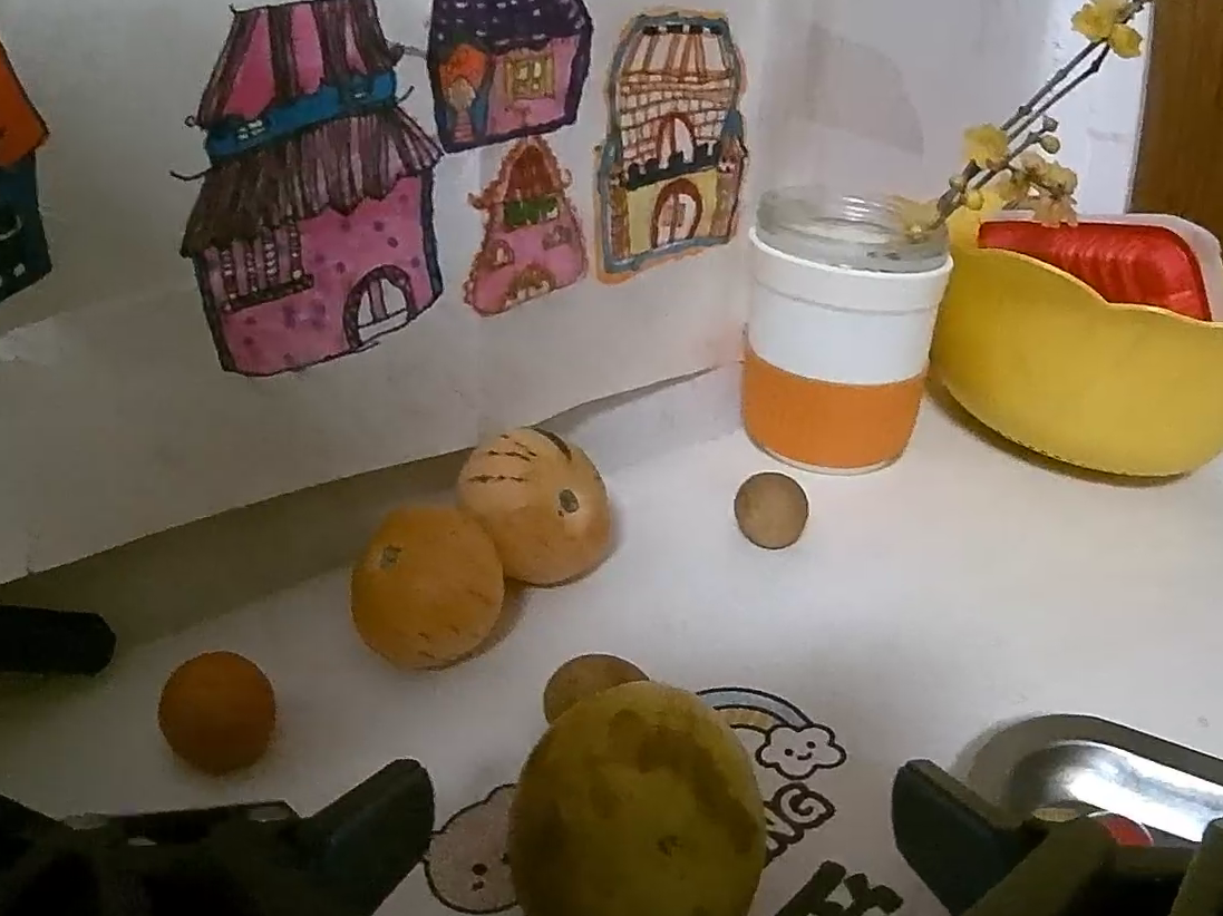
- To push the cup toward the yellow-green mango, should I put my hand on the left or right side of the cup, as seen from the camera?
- Right
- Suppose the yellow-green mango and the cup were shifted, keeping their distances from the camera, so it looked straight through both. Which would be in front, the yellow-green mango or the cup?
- The yellow-green mango
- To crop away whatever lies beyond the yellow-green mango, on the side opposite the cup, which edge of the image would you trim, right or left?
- Left
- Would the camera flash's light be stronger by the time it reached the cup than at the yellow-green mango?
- No
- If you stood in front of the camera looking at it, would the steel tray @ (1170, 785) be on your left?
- Yes
